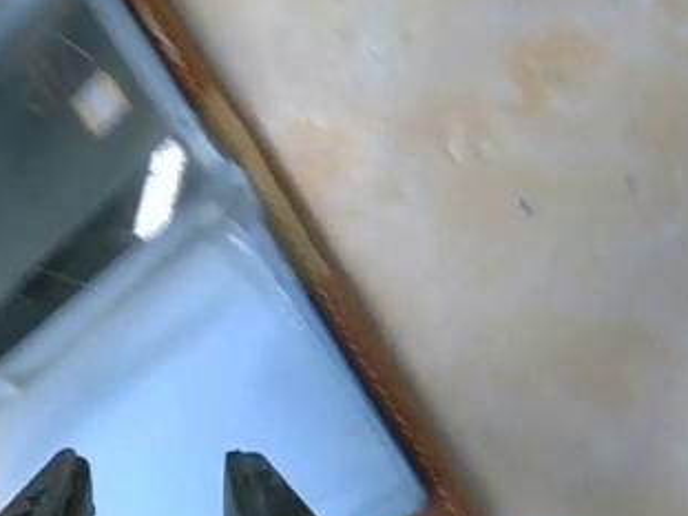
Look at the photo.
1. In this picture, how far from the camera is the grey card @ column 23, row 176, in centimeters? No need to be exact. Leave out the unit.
20
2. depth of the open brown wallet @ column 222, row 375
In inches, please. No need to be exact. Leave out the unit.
7
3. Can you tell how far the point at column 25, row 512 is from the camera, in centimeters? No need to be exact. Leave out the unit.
11
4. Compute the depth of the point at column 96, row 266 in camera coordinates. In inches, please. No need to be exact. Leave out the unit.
8
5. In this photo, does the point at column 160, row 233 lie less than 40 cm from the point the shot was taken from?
yes
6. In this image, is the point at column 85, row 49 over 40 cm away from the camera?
no
